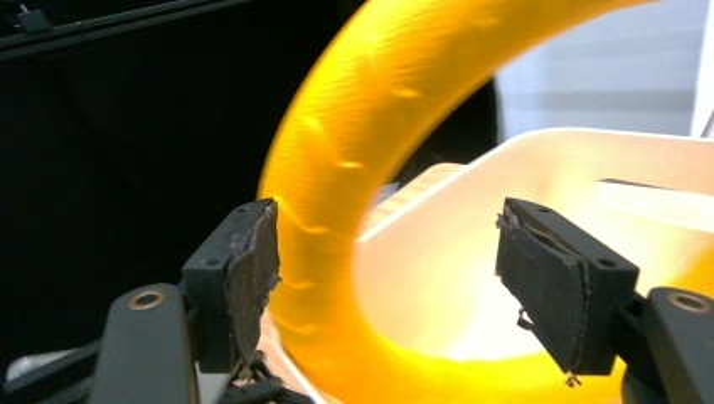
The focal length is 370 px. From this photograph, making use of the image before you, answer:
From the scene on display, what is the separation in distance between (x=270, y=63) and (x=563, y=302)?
1.23m

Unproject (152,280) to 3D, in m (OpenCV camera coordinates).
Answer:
(-0.622, 0.237, 1.113)

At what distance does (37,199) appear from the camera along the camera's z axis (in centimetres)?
87.3

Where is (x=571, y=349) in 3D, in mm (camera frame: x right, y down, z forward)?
(44, 30, 73)

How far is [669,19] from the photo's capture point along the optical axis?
48.62 inches

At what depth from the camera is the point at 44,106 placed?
843 millimetres

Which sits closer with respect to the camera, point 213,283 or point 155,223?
point 213,283

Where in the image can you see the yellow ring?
(354, 169)

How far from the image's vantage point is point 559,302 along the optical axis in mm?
76

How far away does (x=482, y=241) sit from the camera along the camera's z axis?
0.29m

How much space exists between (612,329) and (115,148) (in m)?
1.14

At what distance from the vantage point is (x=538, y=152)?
28.4 centimetres

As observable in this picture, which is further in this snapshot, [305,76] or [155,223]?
[305,76]

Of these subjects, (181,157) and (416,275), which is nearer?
(416,275)

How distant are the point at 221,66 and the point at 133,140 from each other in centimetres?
32.4

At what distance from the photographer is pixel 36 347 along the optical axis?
93.6 centimetres

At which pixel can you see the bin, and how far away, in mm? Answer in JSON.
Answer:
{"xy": [506, 169], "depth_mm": 282}

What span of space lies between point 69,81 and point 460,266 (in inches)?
39.84

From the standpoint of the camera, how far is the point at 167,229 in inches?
43.52
